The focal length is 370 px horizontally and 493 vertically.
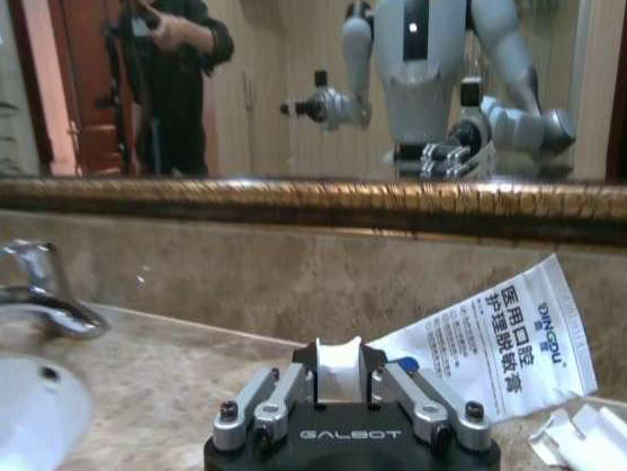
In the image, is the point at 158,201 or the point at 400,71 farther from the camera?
the point at 400,71

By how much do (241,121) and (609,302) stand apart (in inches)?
74.25

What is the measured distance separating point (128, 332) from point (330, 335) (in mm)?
327

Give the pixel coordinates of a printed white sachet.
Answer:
[495, 347]

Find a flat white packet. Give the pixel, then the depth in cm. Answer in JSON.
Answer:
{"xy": [608, 444], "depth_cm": 31.6}

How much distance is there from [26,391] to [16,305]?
0.355 ft

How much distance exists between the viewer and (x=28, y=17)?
5.006 ft

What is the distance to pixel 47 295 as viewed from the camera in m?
0.57

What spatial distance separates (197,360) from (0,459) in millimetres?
213

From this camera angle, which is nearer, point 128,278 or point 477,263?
point 477,263

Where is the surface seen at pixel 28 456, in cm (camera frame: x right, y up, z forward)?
(-30.0, -17.5, 38.5)

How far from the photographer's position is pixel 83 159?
166.8 cm

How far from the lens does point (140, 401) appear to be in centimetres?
44.6

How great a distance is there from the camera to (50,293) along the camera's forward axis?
1.869 feet

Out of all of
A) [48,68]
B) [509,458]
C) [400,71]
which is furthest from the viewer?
[48,68]

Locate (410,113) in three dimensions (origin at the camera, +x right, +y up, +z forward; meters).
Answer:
(0.311, 0.294, 1.173)

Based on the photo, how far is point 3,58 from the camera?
4.525ft

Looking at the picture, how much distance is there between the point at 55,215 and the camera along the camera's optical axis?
66.7 cm

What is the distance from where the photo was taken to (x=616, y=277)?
365mm
